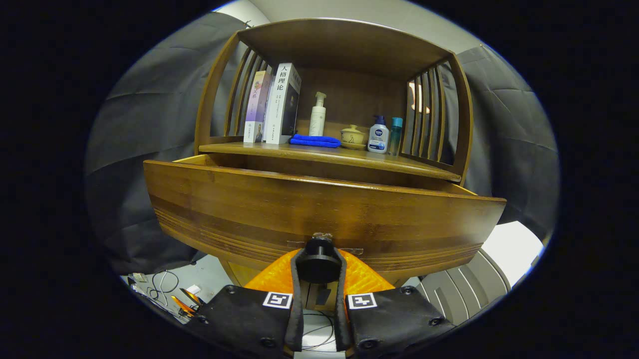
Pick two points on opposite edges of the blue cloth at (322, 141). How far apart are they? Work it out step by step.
Real size: about 13.3 cm
Edge pixels: (290, 138), (340, 143)
Size in pixels = sqrt((340 - 290)^2 + (143 - 138)^2) = 50 px
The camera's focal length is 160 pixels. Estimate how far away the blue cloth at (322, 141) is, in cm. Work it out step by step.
Depth = focal length * real size / size in pixels = 160 * 13.3 / 50 = 42.6 cm
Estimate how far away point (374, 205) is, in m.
0.133
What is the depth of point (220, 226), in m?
0.147
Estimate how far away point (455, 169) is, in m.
0.252
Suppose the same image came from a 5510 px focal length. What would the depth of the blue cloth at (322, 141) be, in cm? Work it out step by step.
Depth = focal length * real size / size in pixels = 5510 * 13.3 / 50 = 1465.7 cm
